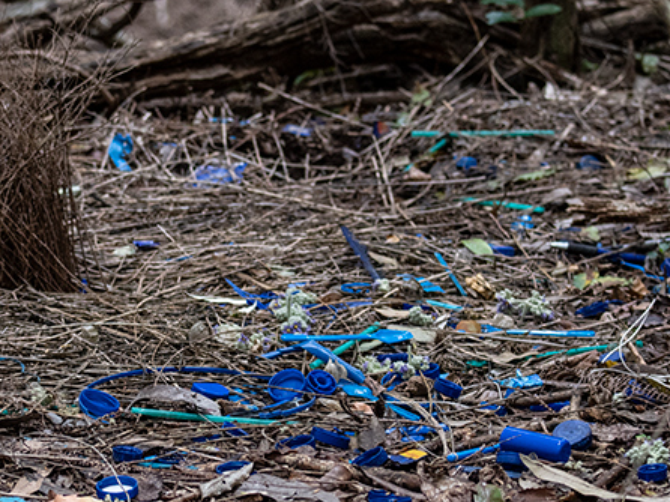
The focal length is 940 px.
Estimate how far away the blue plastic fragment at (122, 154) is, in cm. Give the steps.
Edges: (123, 131), (120, 170)
Real size ≈ 20.0 cm
Size in pixels = sqrt((123 - 120)^2 + (170 - 131)^2) = 39 px
Distance = focal length * real size / size in pixels = 940 * 20.0 / 39 = 482.1 cm
